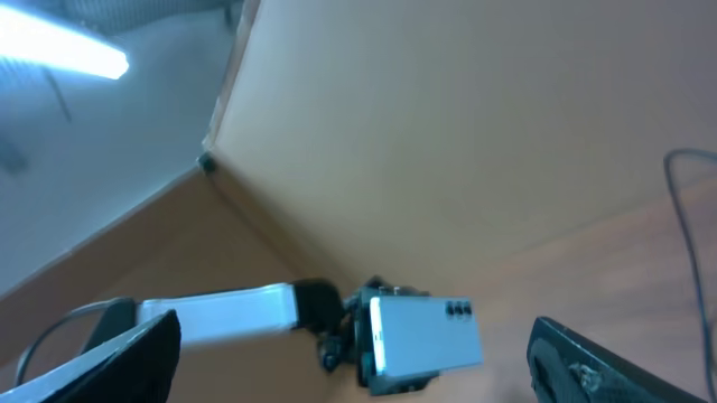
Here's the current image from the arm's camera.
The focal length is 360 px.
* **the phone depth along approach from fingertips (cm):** 20
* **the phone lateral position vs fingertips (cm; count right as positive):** +7
